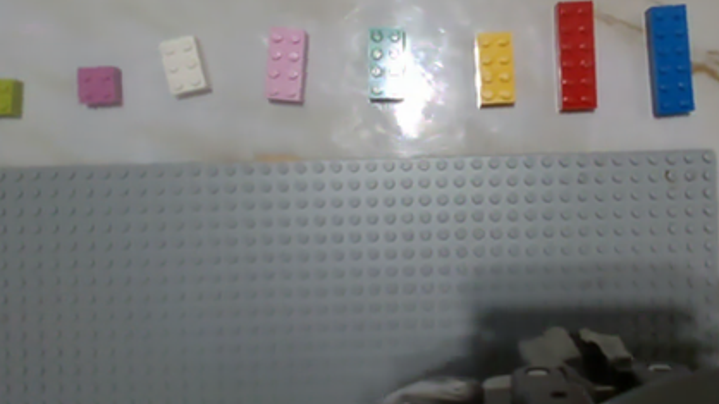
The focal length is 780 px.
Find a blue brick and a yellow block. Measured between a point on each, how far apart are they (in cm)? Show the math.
Blue brick: pixel (668, 23), depth ≈ 34.5 cm
Yellow block: pixel (496, 81), depth ≈ 34.6 cm
Offset in the image plane ≈ 8.0 cm
Depth offset = 34.6 − 34.5 = 0.1 cm
Distance = √(offset in the image plane² + depth offset²) = √(8.0² + 0.1²) = 8.0 cm
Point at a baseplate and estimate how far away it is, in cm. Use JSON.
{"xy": [143, 315], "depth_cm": 34.8}
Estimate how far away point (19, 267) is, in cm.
35.0
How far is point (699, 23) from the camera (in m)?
0.354
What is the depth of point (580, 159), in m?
0.350
